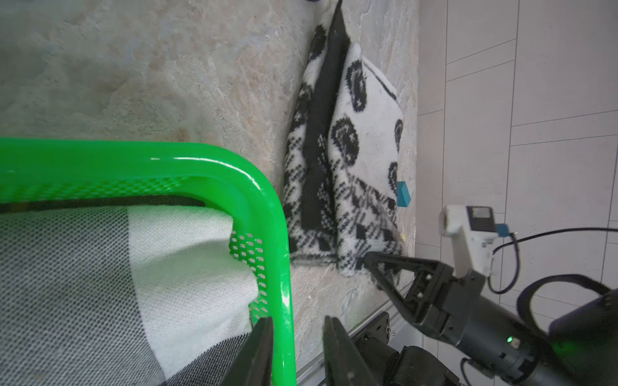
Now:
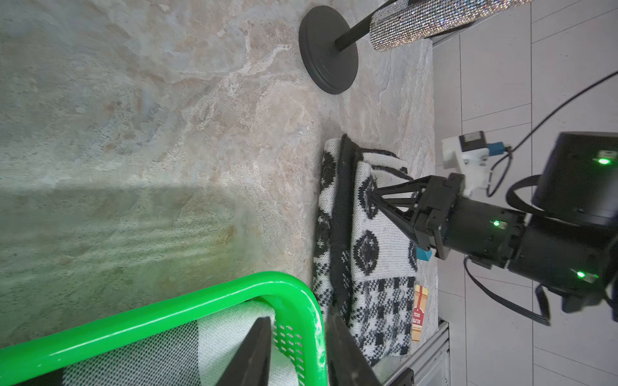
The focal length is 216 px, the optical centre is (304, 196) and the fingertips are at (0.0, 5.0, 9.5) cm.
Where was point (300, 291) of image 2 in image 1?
[257, 182]
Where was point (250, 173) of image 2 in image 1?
[205, 70]
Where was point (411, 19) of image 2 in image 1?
out of view
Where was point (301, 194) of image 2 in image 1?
[269, 110]
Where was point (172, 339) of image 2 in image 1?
[89, 221]
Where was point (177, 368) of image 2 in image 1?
[99, 257]
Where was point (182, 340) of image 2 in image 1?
[104, 225]
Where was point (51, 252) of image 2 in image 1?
out of view
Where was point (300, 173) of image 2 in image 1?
[267, 85]
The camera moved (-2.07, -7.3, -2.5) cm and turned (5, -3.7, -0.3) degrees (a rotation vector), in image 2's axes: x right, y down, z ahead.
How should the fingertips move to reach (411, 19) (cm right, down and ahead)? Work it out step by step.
Match in image 1: out of view, so can't triangulate
Depth ≈ 21.0 cm
Right of the camera ≈ 10.5 cm
Down from the camera ≈ -16.2 cm
Offset = (right, down, depth) - fingertips = (10.5, -16.2, 21.0) - (0.0, 5.0, 9.5) = (10.5, -21.2, 11.5) cm
Between the fingers? no
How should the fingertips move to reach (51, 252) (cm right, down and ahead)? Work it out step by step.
Match in image 1: out of view, so can't triangulate
Depth ≈ 16.1 cm
Right of the camera ≈ -18.9 cm
Down from the camera ≈ 3.9 cm
Offset = (right, down, depth) - fingertips = (-18.9, 3.9, 16.1) - (0.0, 5.0, 9.5) = (-18.9, -1.1, 6.6) cm
Between the fingers? no
